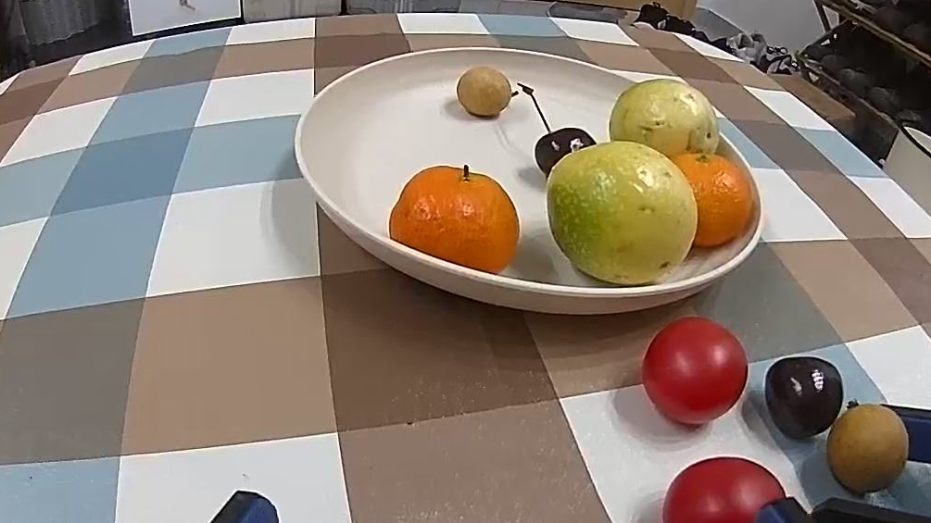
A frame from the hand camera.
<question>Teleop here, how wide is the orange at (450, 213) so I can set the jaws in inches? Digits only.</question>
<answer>2</answer>
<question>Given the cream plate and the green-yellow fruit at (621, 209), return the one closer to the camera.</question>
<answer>green-yellow fruit</answer>
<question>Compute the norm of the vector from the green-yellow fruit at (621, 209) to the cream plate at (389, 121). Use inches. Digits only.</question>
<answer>6</answer>
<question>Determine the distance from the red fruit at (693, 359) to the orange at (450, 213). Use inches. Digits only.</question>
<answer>4</answer>
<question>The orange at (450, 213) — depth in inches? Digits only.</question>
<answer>8</answer>
